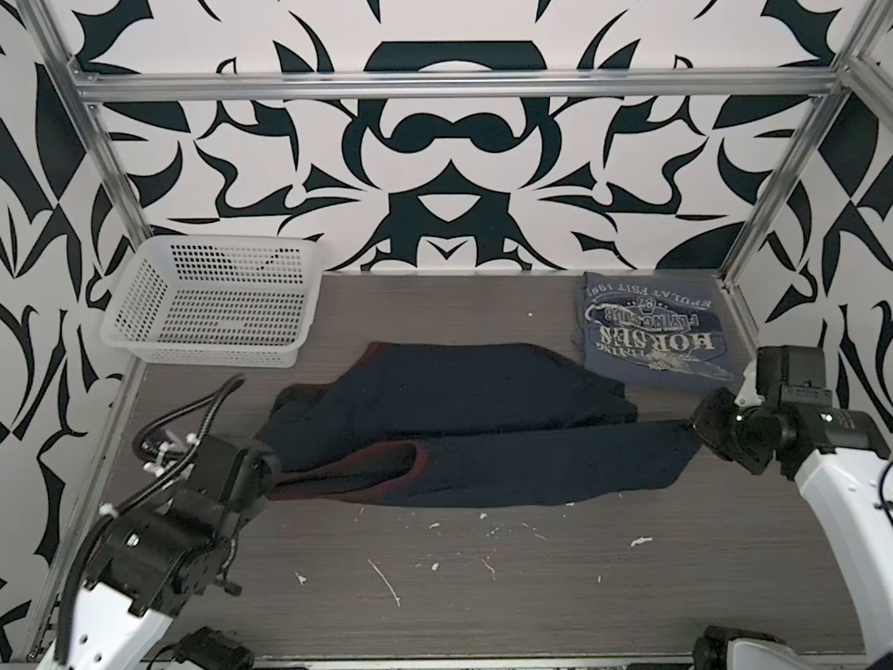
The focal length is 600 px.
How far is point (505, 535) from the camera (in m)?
0.89
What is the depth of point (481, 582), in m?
0.85
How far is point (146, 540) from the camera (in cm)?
48.7
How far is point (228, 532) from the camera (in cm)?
54.9
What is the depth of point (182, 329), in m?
1.13
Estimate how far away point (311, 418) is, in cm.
95.5
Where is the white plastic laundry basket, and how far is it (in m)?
(196, 298), 1.188 m
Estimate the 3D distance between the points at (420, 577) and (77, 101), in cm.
90.8
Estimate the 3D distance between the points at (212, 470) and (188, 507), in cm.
3.7
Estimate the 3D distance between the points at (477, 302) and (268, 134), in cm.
54.7
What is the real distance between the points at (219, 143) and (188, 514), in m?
0.74
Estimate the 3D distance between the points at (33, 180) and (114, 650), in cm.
72.7
